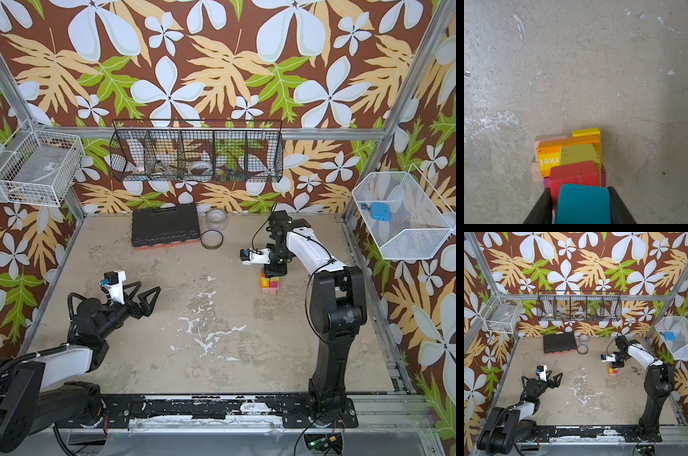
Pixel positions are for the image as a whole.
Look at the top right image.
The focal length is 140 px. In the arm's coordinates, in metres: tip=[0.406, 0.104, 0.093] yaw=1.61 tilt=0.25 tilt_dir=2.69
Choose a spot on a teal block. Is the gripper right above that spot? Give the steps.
Teal block: at (582, 212)
Going straight down, the gripper lands at: (576, 196)
Offset right in the picture ≈ 0.000 m
Offset up in the picture ≈ 0.009 m, ignoring height (the point only appears below the landing spot because of the viewpoint)
Picture right, in the arm's axes = (cos(yaw), sin(yaw)) = (cos(1.61), sin(1.61)) = (-0.039, 0.999)
Picture up, in the arm's axes = (-sin(yaw), cos(yaw)) = (-0.999, -0.039)
Move = offset right · picture right + offset up · picture up = 0.000 · (-0.039, 0.999) + 0.009 · (-0.999, -0.039) = (-0.009, 0.000) m
Target = tip + move = (0.406, 0.104) + (-0.009, 0.000) = (0.397, 0.104) m
Length of the move = √((-0.009)² + 0.000²) = 0.009 m
Lined up (within 0.02 m)? 0.009 < 0.02, so yes
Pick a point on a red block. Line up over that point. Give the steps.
Red block: at (573, 173)
Going straight down, the gripper lands at: (576, 196)
Offset right in the picture ≈ -0.002 m
Offset up in the picture ≈ 0.020 m
Picture right, in the arm's axes = (cos(yaw), sin(yaw)) = (cos(1.61), sin(1.61)) = (-0.039, 0.999)
Picture up, in the arm's axes = (-sin(yaw), cos(yaw)) = (-0.999, -0.039)
Move = offset right · picture right + offset up · picture up = -0.002 · (-0.039, 0.999) + 0.020 · (-0.999, -0.039) = (-0.020, -0.003) m
Target = tip + move = (0.406, 0.104) + (-0.020, -0.003) = (0.386, 0.101) m
Length of the move = √((-0.020)² + (-0.003)²) = 0.02022 m
Already lined up (within 0.02 m)? 0.02022 ≥ 0.02, so no
